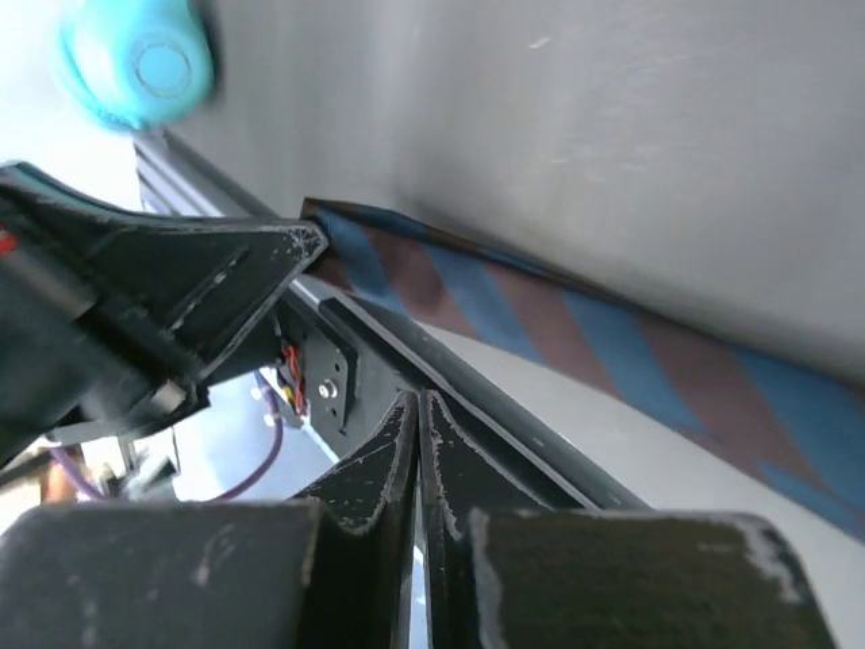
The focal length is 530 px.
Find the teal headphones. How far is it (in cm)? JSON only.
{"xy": [133, 57], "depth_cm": 32.0}
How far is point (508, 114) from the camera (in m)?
0.199
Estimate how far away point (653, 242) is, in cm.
17.3
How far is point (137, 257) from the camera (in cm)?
20.3
